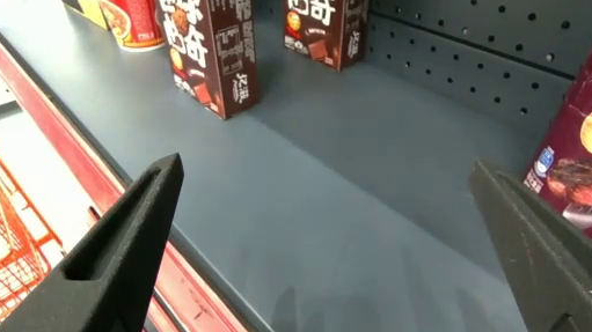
- Work out how far the point at (499, 64) is from the camera's viewpoint.
- 32.3 cm
- Report the depth value at the point at (92, 76).
- 38.8 cm
- Please determine whether the point at (147, 242) is closer to the camera than the point at (441, 171).
- Yes
- Tell me how far into the scene the point at (131, 226) sits, measured from the camera.
- 9.1 cm
- So how far away from us is the point at (48, 94) in this picture?
- 37.1 cm
